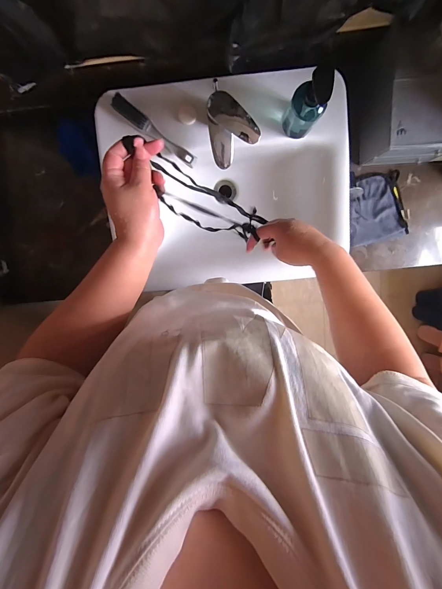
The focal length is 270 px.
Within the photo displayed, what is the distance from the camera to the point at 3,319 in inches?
29.64

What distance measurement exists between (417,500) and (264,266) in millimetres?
494

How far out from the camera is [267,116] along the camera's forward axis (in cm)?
62.0

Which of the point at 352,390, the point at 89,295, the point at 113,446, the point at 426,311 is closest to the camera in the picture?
the point at 113,446

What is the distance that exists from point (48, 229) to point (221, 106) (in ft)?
1.820

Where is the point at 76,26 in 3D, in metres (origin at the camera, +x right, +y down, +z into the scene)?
(-0.223, -0.413, 0.423)

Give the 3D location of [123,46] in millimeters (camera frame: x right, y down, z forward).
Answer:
(-176, -447, 494)

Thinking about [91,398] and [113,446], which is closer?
[113,446]

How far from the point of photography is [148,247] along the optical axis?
34.9 centimetres

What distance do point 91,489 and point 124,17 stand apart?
60.2cm

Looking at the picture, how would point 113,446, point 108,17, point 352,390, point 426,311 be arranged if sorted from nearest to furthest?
point 113,446 < point 352,390 < point 108,17 < point 426,311

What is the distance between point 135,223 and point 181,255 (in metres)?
0.313

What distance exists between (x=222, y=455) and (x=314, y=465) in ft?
0.203

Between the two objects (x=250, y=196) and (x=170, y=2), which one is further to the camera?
(x=250, y=196)

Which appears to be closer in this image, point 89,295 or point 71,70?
point 89,295

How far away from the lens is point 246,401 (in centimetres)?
20.6

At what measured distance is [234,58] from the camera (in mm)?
558

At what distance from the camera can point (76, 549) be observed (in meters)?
0.145

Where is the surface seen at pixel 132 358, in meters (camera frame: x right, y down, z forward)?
(-0.076, 0.055, 0.237)

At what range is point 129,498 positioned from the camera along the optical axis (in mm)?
157

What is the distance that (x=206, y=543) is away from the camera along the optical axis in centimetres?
16.2

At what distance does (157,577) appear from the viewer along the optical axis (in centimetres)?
14.5

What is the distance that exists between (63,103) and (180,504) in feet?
2.669
